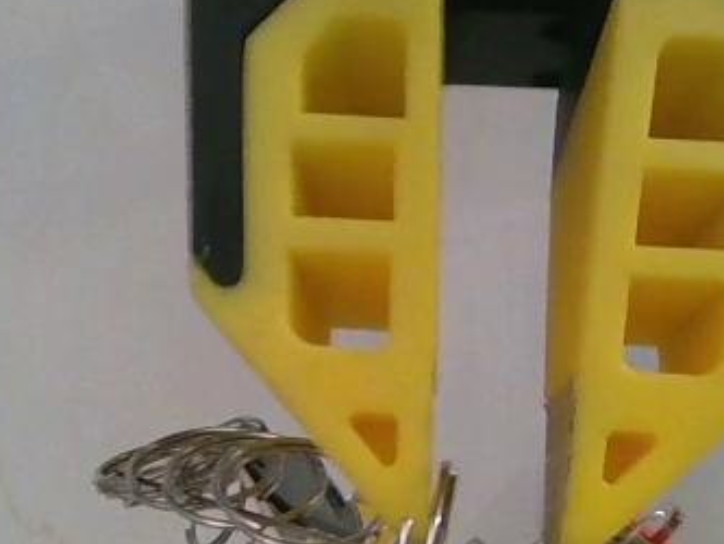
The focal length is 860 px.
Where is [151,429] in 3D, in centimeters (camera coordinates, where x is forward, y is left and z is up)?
(33.4, 8.2, -6.1)

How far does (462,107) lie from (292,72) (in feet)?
0.874

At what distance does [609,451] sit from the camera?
9.0 cm

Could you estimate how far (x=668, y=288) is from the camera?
0.087 metres

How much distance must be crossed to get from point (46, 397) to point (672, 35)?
1.067ft

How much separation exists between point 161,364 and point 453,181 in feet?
0.448

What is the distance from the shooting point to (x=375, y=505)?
0.091 metres

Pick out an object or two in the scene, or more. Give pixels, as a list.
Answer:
- small ring (433,521)

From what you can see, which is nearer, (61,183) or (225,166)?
(225,166)

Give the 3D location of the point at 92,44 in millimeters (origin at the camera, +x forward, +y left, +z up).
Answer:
(434, 134, 113)

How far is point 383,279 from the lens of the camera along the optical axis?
3.65 inches

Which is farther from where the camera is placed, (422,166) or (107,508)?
(107,508)

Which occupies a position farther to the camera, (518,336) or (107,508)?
(107,508)

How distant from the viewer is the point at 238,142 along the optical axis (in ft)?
0.295

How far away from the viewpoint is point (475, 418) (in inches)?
11.56

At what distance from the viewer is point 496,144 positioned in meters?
0.335

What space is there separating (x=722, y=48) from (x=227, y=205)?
0.174 feet

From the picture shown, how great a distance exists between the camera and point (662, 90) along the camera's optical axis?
0.300 ft
